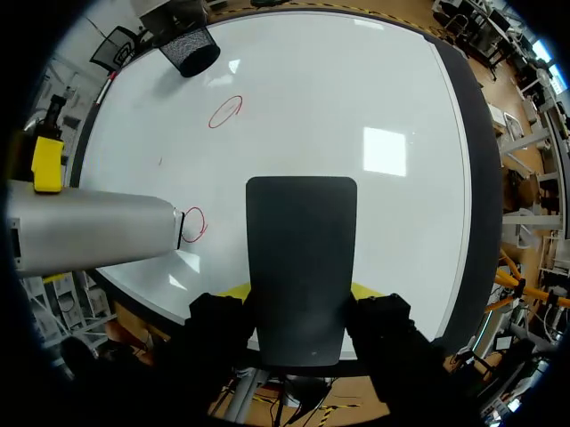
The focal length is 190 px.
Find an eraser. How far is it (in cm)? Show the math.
Pixel: (302, 258)
Edge pixels: (249, 271), (352, 271)
Apparent size = 352 - 249 = 103 px
Physical size ≈ 5.2 cm
Depth = focal length * physical size / apparent size = 190 * 5.2 / 103 = 9.6 cm
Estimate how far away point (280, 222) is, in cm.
8.7
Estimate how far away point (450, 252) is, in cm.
18.3
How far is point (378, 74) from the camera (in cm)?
19.4
